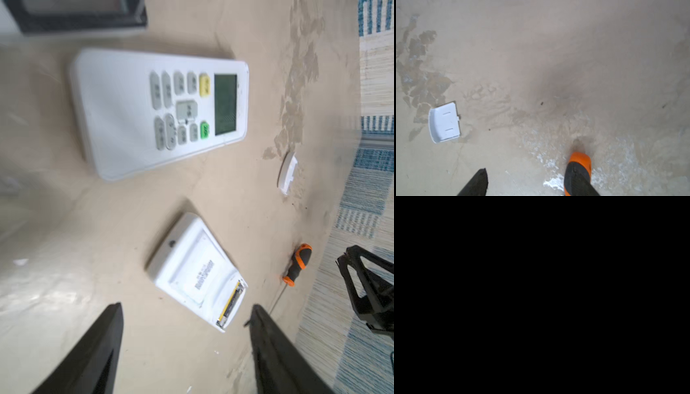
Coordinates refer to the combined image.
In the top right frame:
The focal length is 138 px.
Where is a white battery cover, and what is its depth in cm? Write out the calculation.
Pixel: (445, 122)
Opposite edges: (439, 106), (448, 139)
Apparent span = sqrt((448 - 439)**2 + (139 - 106)**2) = 34 px
True span ~ 4.9 cm
Distance from the camera = focal length * true span / apparent span = 138 * 4.9 / 34 = 19.9 cm
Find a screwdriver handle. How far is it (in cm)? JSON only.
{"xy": [580, 159], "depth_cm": 14.0}
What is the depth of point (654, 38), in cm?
15.0
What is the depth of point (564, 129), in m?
0.165
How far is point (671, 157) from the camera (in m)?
0.138
